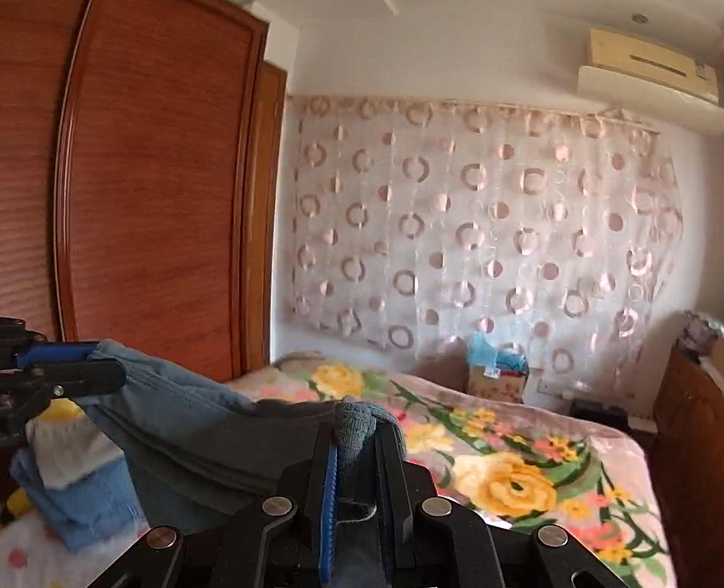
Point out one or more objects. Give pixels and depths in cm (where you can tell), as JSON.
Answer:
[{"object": "pants", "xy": [211, 429]}, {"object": "wardrobe", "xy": [144, 197], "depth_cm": 97.3}]

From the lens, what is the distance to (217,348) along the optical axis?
1.367 meters

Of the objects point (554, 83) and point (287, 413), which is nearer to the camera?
point (287, 413)

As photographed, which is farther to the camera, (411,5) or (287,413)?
(411,5)

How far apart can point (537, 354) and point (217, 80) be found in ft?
6.423

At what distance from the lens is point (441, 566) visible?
0.062 metres

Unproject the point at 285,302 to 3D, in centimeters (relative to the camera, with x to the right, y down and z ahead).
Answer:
(-48.4, 4.9, 241.4)

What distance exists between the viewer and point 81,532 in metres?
0.111

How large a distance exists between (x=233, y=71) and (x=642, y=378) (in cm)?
245.4

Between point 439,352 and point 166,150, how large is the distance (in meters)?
1.695

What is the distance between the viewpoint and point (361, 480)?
4.26 inches

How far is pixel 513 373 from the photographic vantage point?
5.876 ft

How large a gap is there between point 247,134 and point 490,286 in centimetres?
138.1

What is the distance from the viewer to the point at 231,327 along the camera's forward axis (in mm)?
1430

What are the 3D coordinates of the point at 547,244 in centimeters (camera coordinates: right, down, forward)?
(94.1, -27.1, 178.7)

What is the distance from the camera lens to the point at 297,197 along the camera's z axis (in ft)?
7.317

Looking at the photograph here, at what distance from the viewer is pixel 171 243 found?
1.101 m

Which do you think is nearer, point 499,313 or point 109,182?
point 109,182
